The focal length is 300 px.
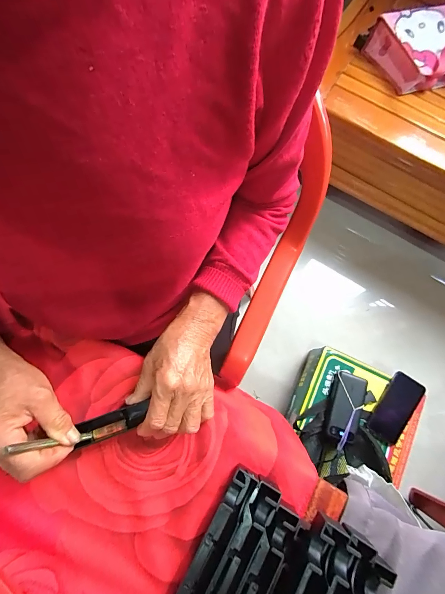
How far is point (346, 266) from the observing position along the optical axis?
1149 millimetres

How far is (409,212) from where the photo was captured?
2.828 feet

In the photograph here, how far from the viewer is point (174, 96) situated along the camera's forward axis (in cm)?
16.7

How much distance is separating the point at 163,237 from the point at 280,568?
0.317m

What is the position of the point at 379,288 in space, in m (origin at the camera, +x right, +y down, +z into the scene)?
(0.574, -0.031, 1.093)

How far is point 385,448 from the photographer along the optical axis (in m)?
0.717

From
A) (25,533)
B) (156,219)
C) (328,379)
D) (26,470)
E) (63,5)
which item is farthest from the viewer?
(328,379)

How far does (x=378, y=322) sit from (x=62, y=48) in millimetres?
1130

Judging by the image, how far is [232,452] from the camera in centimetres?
32.7

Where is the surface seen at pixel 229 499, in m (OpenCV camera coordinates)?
(0.008, 0.206, 0.305)

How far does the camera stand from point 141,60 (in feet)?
0.482

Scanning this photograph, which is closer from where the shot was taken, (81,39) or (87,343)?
(81,39)

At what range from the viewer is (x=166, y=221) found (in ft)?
0.729

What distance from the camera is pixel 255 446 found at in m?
0.331

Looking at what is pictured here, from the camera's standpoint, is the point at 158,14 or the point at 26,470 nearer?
the point at 158,14

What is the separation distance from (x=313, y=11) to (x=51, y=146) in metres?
0.168

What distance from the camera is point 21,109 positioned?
143 mm

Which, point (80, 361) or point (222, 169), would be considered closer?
point (222, 169)

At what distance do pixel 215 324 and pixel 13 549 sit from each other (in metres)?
0.306

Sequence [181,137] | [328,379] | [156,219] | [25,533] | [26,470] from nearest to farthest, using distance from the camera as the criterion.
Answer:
[181,137]
[156,219]
[26,470]
[25,533]
[328,379]

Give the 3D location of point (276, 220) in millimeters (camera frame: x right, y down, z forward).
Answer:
(64, -91, 354)

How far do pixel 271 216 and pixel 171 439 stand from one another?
27.9cm

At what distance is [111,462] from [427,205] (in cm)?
94.0
